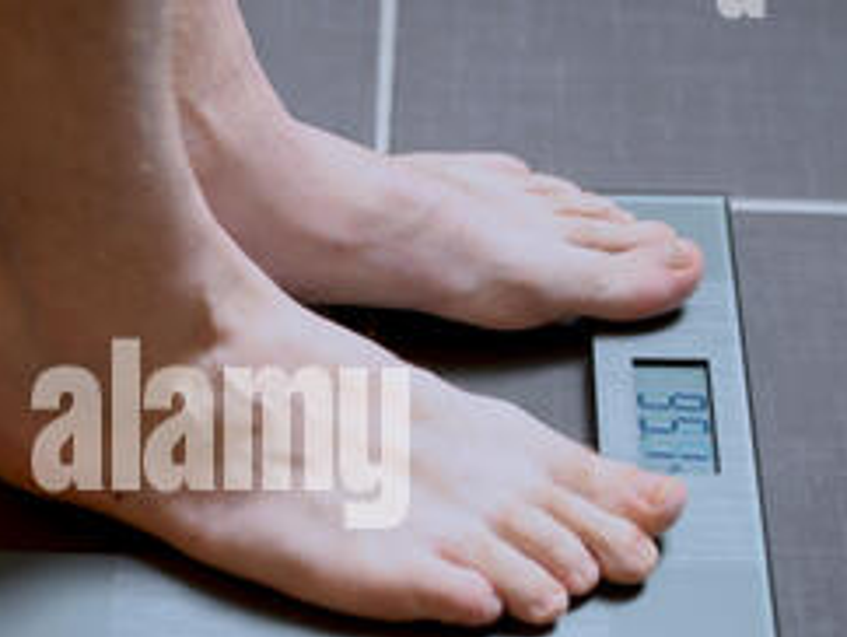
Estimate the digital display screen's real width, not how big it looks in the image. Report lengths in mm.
28 millimetres.
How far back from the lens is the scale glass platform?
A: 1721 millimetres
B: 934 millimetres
B
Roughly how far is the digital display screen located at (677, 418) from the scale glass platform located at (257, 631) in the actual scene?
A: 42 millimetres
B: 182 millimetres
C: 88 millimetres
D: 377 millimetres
B
